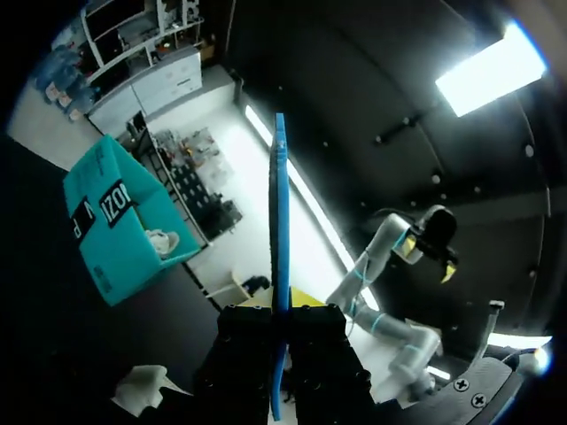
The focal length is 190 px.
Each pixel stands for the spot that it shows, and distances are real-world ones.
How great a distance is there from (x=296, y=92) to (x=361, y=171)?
180.8 centimetres

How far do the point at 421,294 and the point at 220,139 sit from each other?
5176mm

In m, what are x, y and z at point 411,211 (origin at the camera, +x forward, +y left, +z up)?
(2.104, -1.719, 0.082)

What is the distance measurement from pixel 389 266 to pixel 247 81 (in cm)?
490.5

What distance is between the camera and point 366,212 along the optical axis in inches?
127.53

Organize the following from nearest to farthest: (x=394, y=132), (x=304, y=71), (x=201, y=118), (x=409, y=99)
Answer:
(x=409, y=99), (x=394, y=132), (x=304, y=71), (x=201, y=118)

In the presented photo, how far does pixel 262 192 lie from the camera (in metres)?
3.350

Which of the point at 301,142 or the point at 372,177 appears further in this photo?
the point at 301,142

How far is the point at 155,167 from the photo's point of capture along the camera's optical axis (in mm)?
2820

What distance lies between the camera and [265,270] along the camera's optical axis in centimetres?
317.0

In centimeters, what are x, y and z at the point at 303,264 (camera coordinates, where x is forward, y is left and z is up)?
(338.3, -36.0, -87.2)

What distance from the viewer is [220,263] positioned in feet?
9.723

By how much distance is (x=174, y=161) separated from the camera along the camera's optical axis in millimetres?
2745

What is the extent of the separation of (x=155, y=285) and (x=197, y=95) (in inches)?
131.84

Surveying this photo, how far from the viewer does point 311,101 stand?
8.796ft

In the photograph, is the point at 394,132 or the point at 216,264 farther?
the point at 216,264

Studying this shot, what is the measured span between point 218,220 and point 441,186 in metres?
3.079

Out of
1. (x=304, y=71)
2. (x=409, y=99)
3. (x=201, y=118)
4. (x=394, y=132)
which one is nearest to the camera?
(x=409, y=99)

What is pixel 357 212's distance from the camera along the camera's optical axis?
344.1cm

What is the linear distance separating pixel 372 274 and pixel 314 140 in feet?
10.293

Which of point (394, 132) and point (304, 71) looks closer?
point (394, 132)

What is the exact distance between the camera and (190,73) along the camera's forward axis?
6.456ft

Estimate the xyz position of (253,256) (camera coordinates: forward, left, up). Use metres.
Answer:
(3.146, 0.519, -0.673)
